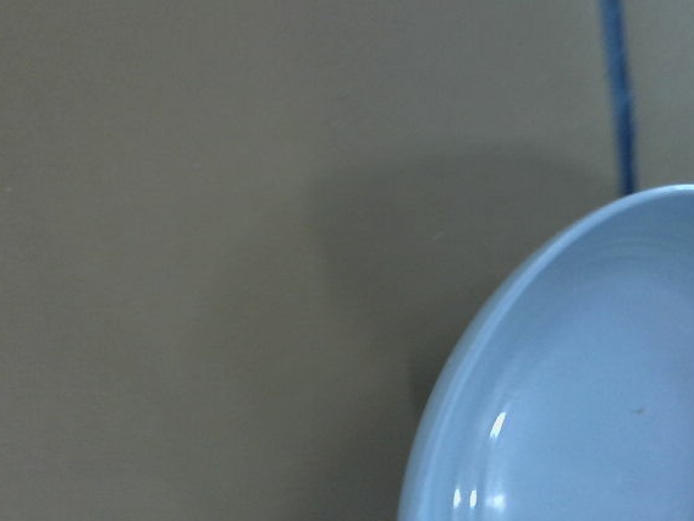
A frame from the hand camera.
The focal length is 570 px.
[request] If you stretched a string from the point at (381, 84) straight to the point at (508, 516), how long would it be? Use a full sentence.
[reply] The vector from the point at (381, 84) to the point at (508, 516) has a length of 0.149 meters.
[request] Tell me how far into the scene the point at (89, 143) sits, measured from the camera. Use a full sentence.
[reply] From the viewpoint of this photo, the point at (89, 143) is 0.167 meters away.
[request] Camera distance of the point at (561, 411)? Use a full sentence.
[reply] The point at (561, 411) appears at a camera distance of 0.192 meters.
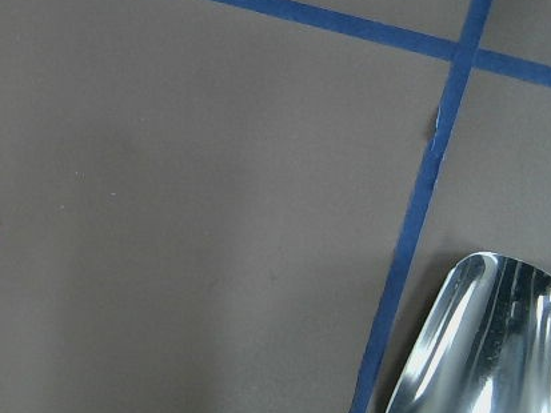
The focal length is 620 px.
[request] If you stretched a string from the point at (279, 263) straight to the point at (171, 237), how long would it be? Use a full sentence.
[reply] The vector from the point at (279, 263) to the point at (171, 237) has a length of 0.060 meters.
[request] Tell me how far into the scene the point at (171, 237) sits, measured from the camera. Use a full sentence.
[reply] From the viewpoint of this photo, the point at (171, 237) is 0.329 meters away.
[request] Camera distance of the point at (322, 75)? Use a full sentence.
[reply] The point at (322, 75) appears at a camera distance of 0.324 meters.
